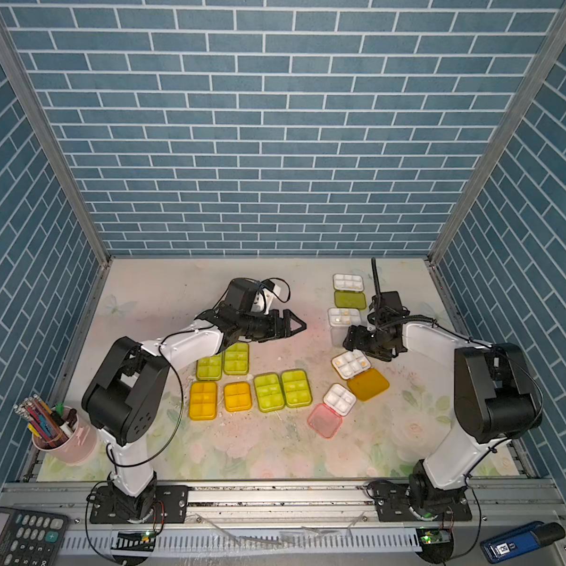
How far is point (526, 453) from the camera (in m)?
0.869
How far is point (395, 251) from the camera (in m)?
1.268
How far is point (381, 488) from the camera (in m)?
0.770
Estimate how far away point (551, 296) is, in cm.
78.3
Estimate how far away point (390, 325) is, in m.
0.734
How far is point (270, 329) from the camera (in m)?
0.801
